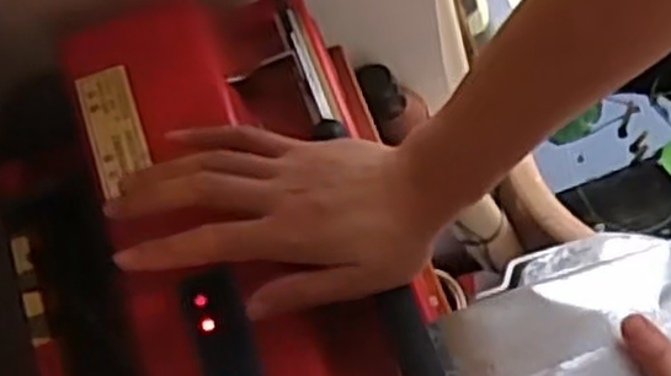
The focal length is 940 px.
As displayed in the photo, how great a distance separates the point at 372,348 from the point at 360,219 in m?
0.067

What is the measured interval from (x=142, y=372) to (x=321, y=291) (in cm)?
12.1

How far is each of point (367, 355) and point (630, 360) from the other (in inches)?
5.58

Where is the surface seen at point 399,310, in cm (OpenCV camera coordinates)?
(3.3, 6.3, 48.1)

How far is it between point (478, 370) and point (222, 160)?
0.558ft

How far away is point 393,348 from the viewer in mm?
476

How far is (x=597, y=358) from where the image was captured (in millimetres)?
485

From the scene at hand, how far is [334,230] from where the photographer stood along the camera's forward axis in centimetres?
46.2

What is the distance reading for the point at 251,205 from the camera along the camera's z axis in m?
0.469

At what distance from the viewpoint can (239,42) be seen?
589mm

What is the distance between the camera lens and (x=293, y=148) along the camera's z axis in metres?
0.498

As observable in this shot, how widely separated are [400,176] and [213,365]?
0.131 metres

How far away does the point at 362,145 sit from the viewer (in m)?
0.505

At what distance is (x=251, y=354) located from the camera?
1.545 ft

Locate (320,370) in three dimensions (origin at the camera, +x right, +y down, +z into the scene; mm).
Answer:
(-6, 90, 468)

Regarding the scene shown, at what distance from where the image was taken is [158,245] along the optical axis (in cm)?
45.8

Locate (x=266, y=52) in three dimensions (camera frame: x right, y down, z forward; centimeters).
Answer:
(-4.1, -8.4, 59.0)
